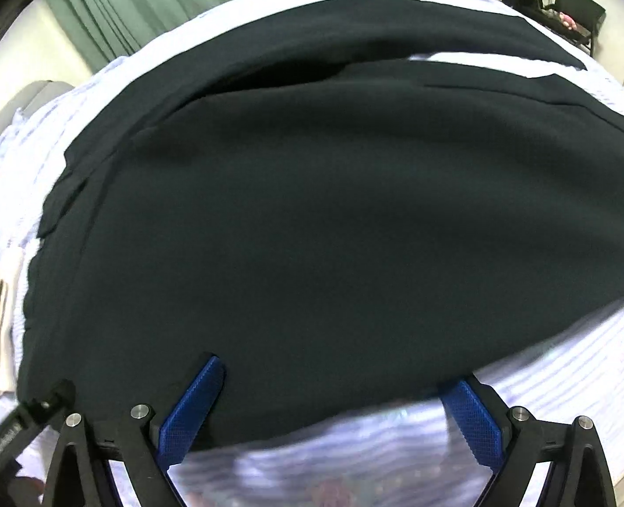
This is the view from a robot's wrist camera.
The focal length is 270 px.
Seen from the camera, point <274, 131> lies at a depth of 146 millimetres.
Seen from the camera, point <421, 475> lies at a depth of 77 millimetres.
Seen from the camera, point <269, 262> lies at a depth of 123 millimetres.
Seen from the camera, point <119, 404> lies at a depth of 106 millimetres.
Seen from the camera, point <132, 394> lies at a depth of 108 millimetres.
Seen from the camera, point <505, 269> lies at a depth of 99 millimetres.
